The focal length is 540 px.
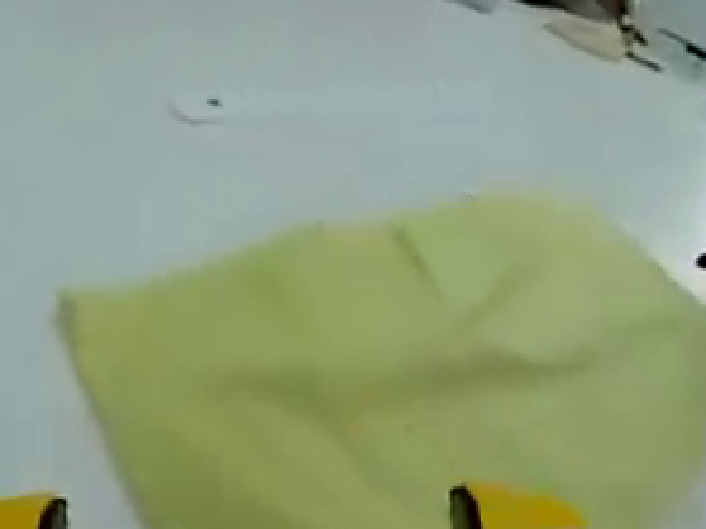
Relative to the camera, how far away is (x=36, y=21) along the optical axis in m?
0.382

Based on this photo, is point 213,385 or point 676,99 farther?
point 676,99

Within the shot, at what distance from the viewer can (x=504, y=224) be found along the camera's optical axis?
29.5cm

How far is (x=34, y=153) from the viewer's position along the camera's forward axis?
0.248 meters

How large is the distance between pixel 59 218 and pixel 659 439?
0.964 ft

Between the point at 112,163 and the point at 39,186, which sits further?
the point at 112,163

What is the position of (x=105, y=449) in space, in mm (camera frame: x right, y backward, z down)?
(-77, -152, 60)

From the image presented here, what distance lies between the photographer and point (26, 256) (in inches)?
7.77

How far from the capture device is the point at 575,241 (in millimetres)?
302

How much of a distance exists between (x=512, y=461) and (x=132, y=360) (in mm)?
141

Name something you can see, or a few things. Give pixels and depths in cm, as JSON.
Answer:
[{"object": "folded yellow garment", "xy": [403, 411], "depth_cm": 18.5}]

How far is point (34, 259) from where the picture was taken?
0.198 m

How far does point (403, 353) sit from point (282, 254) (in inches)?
2.73

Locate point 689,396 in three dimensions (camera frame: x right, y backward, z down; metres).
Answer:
(0.177, -0.231, 0.066)

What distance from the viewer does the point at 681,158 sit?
489 mm

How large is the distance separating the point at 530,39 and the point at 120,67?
0.536 metres

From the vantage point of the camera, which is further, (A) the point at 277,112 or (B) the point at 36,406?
(A) the point at 277,112

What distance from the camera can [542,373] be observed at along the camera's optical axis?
21.5 cm
